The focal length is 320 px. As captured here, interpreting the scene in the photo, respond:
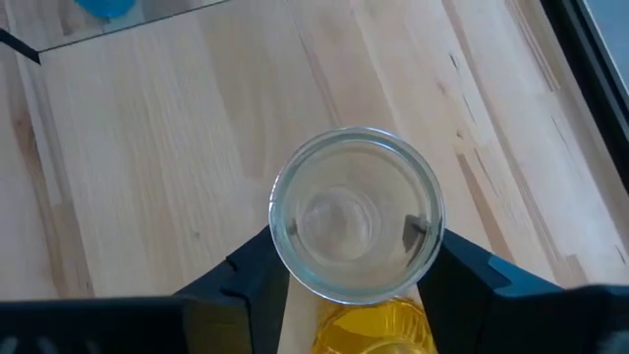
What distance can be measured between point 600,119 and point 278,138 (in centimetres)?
30.1

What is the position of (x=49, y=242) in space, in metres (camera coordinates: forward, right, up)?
(0.270, -0.230, -0.055)

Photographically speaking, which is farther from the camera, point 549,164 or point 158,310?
point 549,164

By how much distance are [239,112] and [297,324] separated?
162 mm

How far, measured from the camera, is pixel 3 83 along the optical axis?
0.29m

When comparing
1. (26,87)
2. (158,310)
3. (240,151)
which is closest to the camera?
(158,310)

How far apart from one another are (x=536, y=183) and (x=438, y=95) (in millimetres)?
120

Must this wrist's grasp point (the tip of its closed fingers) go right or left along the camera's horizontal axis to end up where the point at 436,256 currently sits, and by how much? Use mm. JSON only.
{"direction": "right", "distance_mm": 19}

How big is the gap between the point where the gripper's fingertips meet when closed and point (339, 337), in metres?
0.07

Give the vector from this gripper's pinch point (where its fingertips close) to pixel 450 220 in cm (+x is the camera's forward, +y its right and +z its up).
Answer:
(17.7, 10.5, -2.0)

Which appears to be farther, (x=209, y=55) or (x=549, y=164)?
(x=549, y=164)

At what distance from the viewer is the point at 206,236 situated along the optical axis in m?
0.23

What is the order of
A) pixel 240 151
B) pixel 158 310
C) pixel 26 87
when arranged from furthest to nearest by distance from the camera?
pixel 26 87 > pixel 240 151 > pixel 158 310

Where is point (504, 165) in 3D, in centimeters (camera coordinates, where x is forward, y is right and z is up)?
(29.4, 16.9, 1.1)

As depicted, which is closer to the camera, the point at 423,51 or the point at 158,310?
the point at 158,310

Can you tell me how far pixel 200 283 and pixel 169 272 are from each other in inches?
7.46

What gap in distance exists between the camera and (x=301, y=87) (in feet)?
0.82

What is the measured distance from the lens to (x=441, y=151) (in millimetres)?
294

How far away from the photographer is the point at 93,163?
0.24 metres

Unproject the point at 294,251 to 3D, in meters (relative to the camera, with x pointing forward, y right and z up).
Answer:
(0.087, -0.007, -0.020)

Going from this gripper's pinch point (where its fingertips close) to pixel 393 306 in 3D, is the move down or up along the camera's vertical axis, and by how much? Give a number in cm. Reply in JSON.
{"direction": "down", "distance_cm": 4.4}

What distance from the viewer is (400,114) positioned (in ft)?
0.97

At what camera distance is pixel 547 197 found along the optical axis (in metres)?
0.29

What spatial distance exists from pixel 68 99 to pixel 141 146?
0.07m

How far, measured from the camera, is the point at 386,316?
15.2cm

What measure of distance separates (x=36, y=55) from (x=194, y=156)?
0.486 feet

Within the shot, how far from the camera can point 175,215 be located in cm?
23.3
